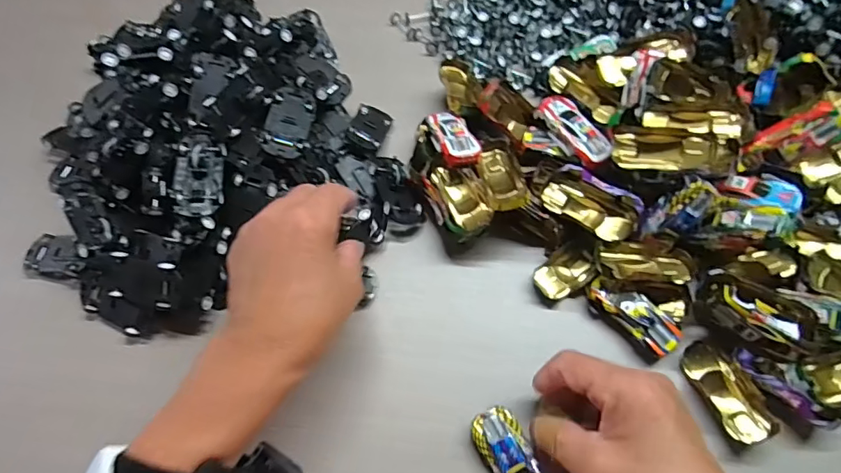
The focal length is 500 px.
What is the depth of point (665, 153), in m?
0.33
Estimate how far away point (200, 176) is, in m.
0.34
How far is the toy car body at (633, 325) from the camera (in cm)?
33.2
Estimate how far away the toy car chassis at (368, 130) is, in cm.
41.1
